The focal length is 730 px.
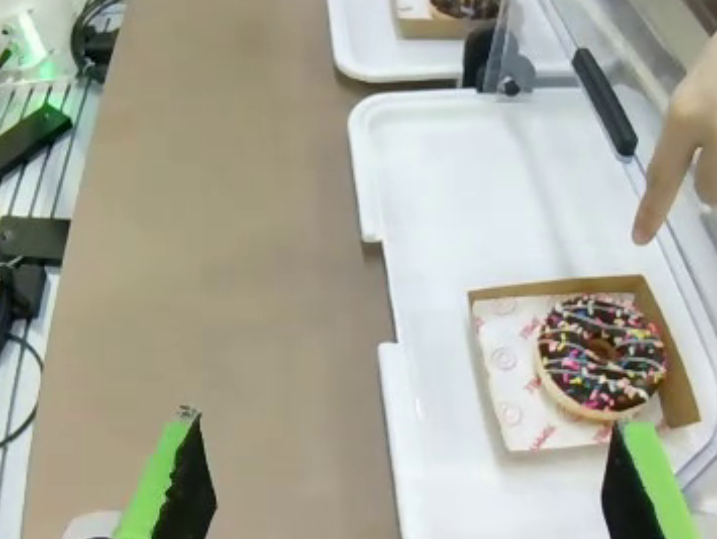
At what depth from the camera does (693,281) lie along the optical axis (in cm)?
34.8

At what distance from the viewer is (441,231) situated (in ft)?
2.004

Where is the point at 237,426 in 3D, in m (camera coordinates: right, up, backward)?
(-0.085, -0.111, -0.506)

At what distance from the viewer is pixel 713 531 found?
0.101 meters

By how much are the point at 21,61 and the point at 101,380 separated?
2.161 feet

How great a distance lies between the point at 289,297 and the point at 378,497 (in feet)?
0.582

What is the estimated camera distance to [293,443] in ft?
1.639

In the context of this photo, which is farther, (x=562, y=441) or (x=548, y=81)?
(x=548, y=81)

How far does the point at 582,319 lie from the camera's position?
0.509 meters

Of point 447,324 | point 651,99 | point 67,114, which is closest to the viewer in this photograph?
point 651,99

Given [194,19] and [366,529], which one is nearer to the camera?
[366,529]

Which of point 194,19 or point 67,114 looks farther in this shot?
point 67,114

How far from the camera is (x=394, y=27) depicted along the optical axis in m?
0.784

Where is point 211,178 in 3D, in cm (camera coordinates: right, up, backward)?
(-13.5, 8.2, -65.8)

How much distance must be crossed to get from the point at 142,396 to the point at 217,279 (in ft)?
0.386

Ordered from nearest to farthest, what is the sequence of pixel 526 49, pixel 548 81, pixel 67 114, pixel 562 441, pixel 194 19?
pixel 562 441 → pixel 526 49 → pixel 548 81 → pixel 194 19 → pixel 67 114

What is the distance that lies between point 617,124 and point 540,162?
264mm

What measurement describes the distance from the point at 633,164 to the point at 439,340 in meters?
0.212

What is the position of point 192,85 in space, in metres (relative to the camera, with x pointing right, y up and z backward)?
(-0.175, 0.193, -0.745)

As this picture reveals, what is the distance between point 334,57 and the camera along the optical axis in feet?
2.524

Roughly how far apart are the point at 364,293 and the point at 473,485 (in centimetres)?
17.9

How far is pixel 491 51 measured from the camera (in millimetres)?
645

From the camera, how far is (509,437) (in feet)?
1.605
